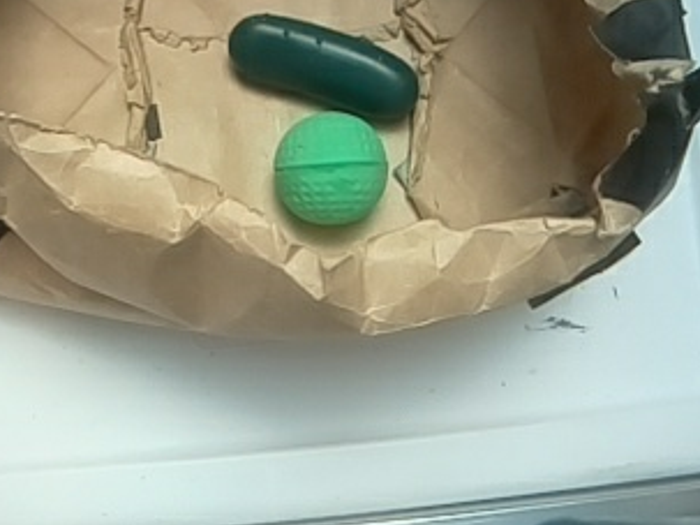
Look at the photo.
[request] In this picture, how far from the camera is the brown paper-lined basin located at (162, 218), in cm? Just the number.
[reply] 18.5
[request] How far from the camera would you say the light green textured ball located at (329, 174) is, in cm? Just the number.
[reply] 26.9
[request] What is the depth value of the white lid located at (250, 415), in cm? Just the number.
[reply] 29.0
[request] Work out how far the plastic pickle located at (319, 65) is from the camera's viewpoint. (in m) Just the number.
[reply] 0.290
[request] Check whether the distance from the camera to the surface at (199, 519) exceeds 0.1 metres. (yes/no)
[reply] yes
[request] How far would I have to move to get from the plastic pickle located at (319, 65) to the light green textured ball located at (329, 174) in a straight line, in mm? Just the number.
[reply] 47
